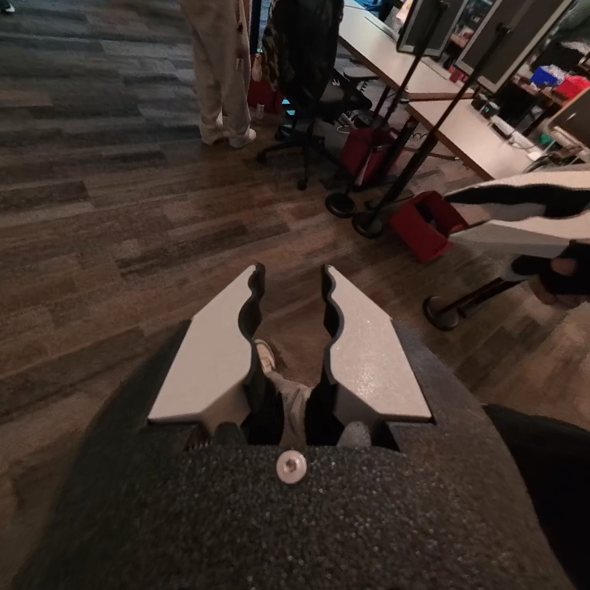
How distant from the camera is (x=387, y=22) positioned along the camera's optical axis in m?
2.48

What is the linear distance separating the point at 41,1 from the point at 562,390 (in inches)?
207.35

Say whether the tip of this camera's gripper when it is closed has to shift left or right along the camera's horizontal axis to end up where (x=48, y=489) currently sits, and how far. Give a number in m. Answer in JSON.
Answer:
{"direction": "left", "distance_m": 0.833}

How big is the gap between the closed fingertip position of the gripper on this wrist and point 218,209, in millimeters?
1636

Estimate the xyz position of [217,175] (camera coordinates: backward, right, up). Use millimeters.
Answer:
(-1756, -553, 847)

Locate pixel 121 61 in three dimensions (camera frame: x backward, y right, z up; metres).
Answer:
(-2.134, -1.493, 2.009)

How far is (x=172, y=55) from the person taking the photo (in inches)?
94.19

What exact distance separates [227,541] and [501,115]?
4.24 meters

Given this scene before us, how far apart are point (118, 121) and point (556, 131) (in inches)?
106.42

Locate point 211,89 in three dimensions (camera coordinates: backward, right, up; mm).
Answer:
(-1610, -545, 1334)

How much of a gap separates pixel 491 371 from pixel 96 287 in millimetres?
2243

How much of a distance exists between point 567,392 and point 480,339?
2.035 feet

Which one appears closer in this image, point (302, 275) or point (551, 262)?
point (551, 262)

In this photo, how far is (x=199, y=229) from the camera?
1497 millimetres

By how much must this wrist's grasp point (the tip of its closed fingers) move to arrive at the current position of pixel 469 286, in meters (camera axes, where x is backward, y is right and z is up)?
(-1.697, 1.303, 0.049)

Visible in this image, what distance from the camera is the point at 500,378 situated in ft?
4.95

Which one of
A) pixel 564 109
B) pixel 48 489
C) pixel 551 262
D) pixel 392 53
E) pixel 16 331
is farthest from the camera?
pixel 392 53

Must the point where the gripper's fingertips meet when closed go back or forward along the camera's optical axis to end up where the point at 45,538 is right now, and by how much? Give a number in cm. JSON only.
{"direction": "back", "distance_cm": 10.8}

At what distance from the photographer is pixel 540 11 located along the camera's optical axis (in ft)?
2.97

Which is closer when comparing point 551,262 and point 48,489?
point 551,262

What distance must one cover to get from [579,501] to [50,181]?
7.106ft

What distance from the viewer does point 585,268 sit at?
165 millimetres

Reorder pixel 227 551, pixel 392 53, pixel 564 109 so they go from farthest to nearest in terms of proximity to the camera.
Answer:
pixel 392 53
pixel 564 109
pixel 227 551

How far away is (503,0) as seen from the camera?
967 millimetres

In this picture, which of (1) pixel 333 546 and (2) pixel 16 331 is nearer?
(1) pixel 333 546

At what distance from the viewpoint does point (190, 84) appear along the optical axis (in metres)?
2.22

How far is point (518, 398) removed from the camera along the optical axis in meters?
1.47
